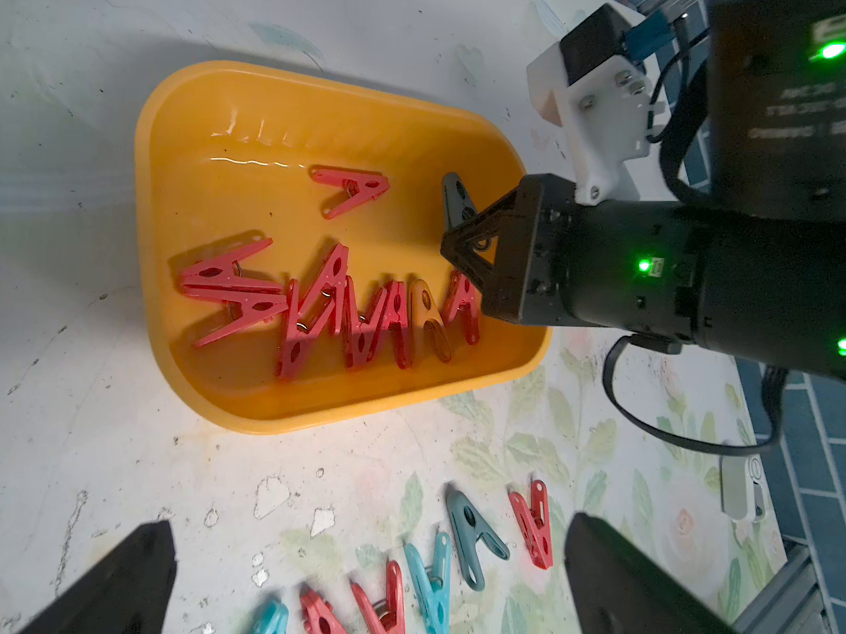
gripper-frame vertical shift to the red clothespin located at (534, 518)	Down: 208 mm.
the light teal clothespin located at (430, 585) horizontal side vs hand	Right.
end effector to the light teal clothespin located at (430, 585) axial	93 mm.
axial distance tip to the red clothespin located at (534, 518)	151 mm.
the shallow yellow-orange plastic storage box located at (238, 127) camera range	242 mm.
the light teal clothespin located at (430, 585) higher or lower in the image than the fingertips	Lower.
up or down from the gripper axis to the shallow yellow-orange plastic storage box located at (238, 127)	Up.
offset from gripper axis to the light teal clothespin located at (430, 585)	Right: 38 mm, down: 187 mm.
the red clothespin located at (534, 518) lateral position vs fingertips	Right: 127 mm.
